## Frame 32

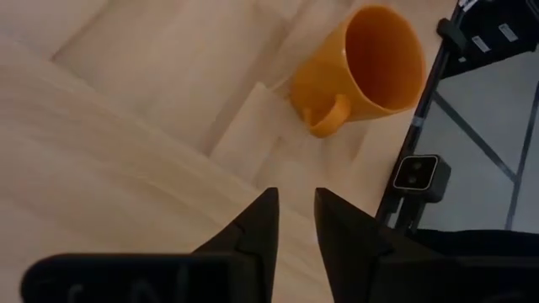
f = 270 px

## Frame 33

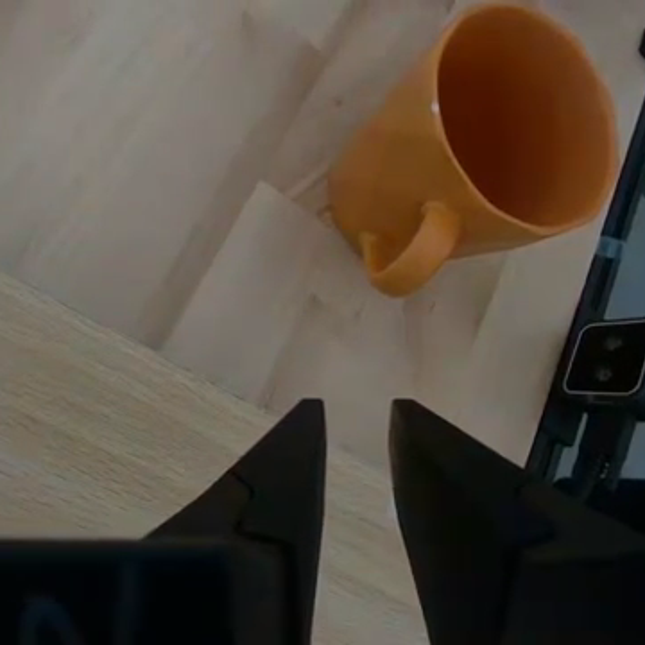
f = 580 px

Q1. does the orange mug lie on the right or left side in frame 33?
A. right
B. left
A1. A. right

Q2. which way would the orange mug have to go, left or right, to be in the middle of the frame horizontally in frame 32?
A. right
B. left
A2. B. left

